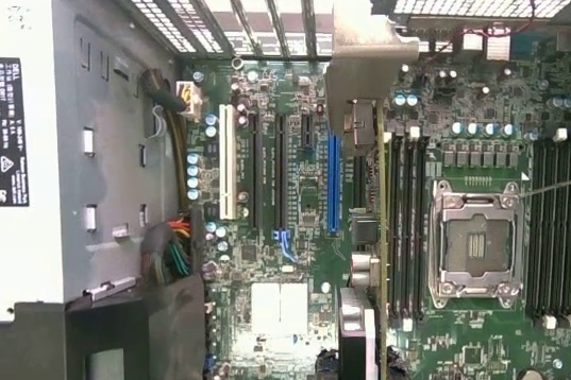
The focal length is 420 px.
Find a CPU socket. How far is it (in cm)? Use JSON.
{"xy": [475, 227], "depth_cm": 33.5}
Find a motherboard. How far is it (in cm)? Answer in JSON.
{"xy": [487, 139], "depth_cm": 33.1}
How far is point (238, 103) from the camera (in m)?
0.324
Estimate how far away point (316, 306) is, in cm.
33.9
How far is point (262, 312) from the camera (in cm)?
33.4
